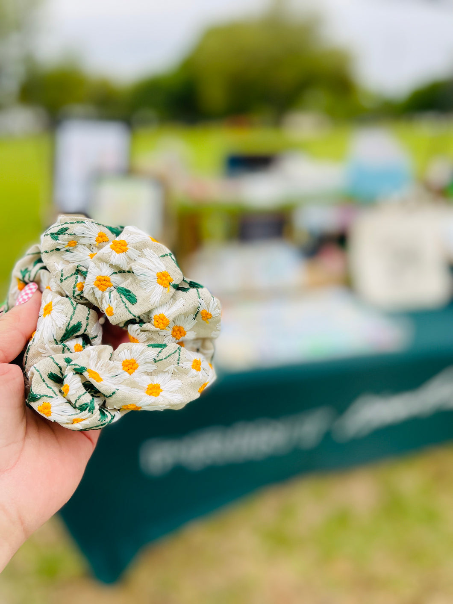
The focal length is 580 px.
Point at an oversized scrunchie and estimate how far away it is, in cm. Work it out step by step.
Location: (124, 301)
Endpoints: (54, 225), (160, 408)
Apparent span = sqrt((160 - 54)**2 + (408 - 225)**2) = 211 px
Physical span ~ 13.0 cm
Distance = focal length * physical span / apparent span = 580 * 13.0 / 211 = 35.7 cm
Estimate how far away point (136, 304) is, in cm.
35.1
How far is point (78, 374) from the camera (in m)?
0.350
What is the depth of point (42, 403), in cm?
34.8
